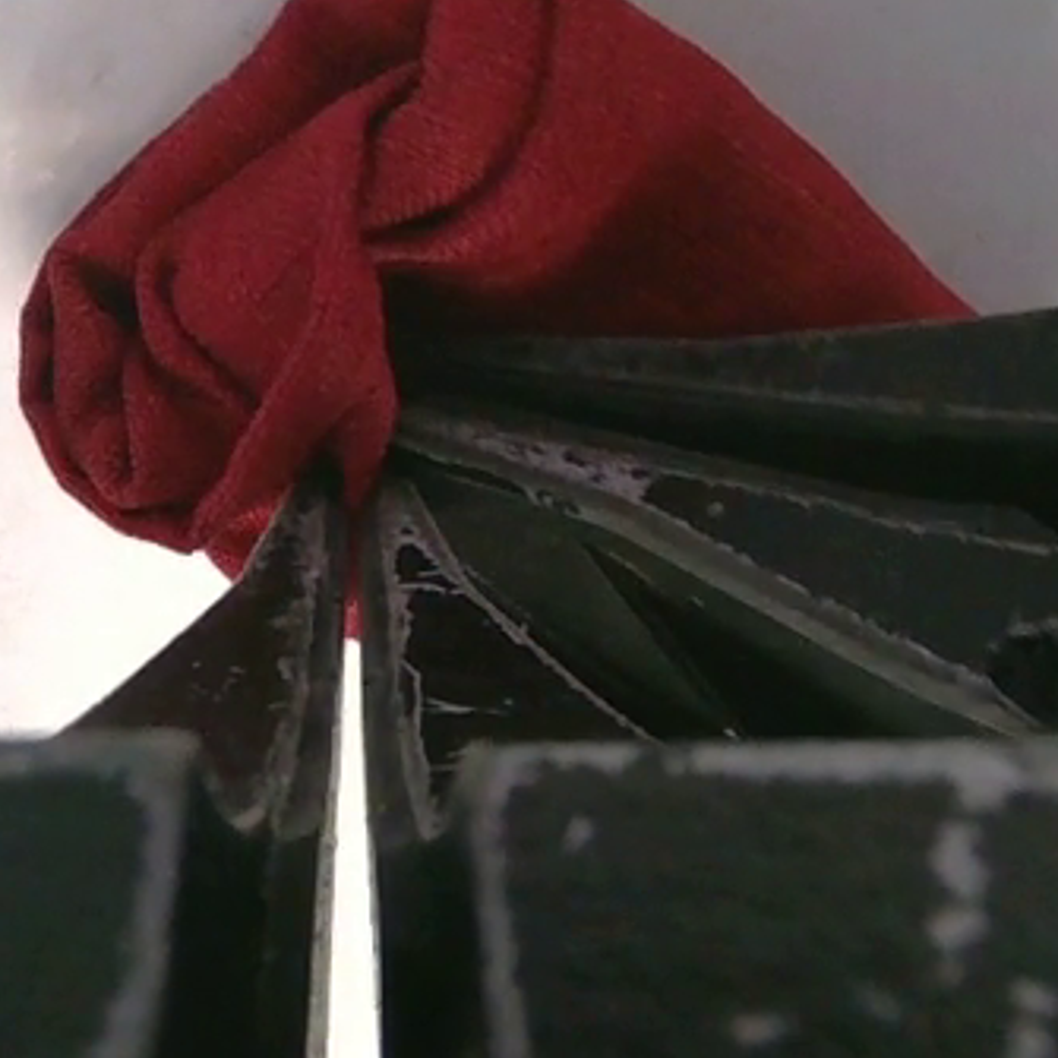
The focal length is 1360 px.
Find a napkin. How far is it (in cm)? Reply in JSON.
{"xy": [424, 222], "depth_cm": 13.2}
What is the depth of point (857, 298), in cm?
15.0
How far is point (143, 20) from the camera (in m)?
0.137
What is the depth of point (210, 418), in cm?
14.2
